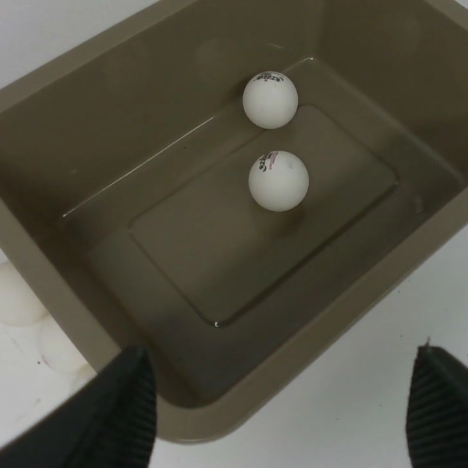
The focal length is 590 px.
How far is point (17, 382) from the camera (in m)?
0.34
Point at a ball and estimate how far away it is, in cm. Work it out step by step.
Pixel: (269, 98)
Edge pixels: (270, 71), (270, 129)
Span in the image = 129 - 71 = 58 px
Real span ≈ 3.8 cm
Depth = focal length · real span / span in the image = 590 · 3.8 / 58 = 38.7 cm
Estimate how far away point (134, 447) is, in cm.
10.2
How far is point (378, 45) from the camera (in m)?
0.42
